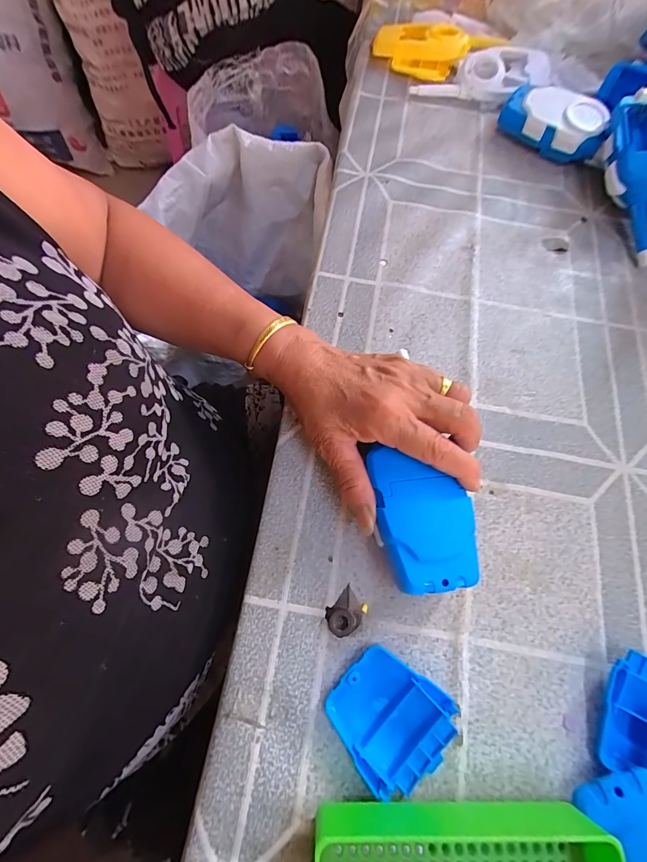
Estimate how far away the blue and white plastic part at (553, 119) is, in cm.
36.4
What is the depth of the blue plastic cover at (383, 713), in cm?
21.0
